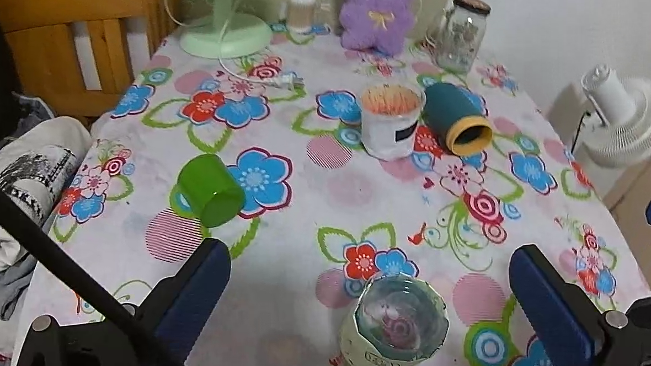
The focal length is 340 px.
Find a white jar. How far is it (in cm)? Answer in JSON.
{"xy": [390, 119], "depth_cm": 35.8}
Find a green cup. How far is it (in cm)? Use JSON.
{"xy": [211, 194], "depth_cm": 26.4}
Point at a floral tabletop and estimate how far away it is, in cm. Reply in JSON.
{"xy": [309, 191], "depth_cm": 34.9}
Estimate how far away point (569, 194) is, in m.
0.429
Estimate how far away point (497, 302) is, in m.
0.286
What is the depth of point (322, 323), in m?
0.246
